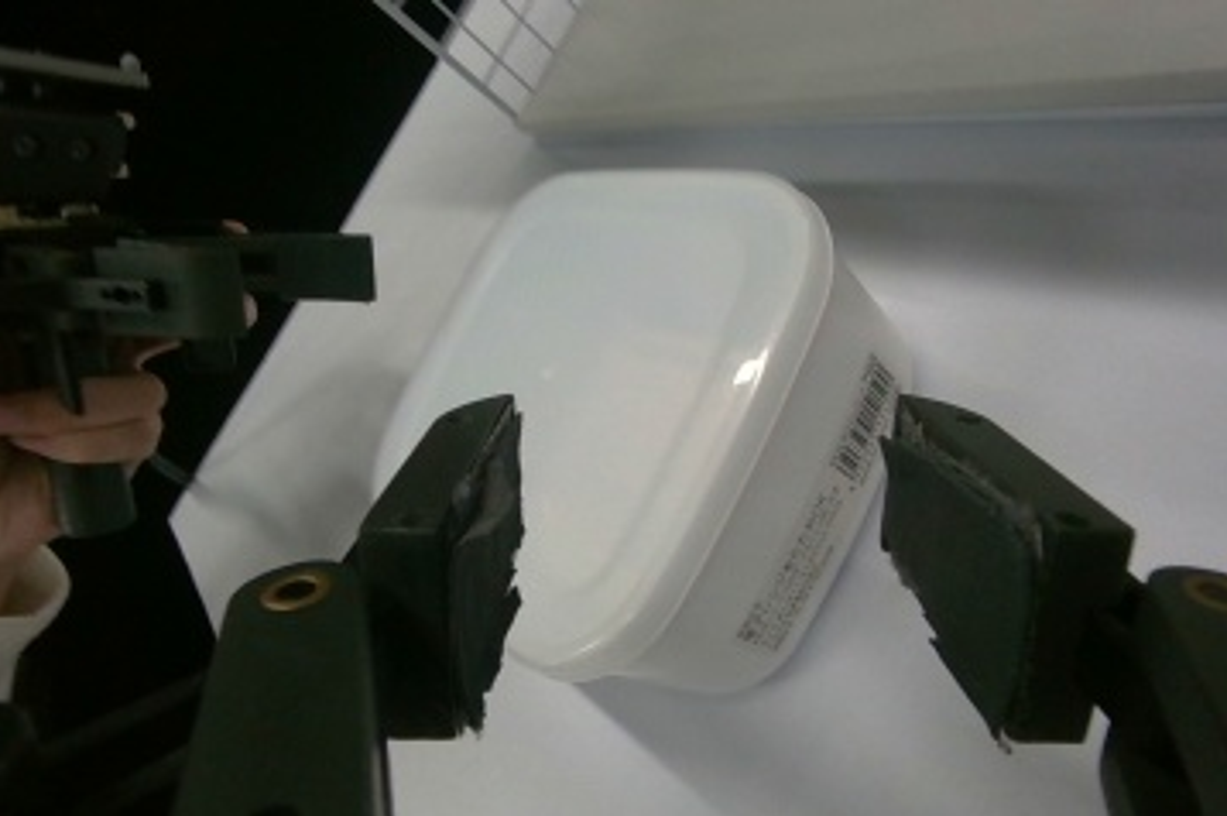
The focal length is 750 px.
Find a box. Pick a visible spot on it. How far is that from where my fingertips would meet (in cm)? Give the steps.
Where the fingertips would meet: pixel (698, 454), depth ≈ 11.2 cm
Box: pixel (652, 375), depth ≈ 15.7 cm
Forward = object depth - fingertip depth = 15.7 - 11.2 = 4.5 cm
Right of the fingertips ≈ -0.6 cm
Down from the fingertips ≈ -1.4 cm
Distance = √(forward² + right² + down²) = √(4.5² + (-0.6)² + (-1.4)²) = 4.8 cm
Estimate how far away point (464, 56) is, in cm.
49.2
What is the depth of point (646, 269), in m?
0.17
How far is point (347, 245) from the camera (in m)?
0.25
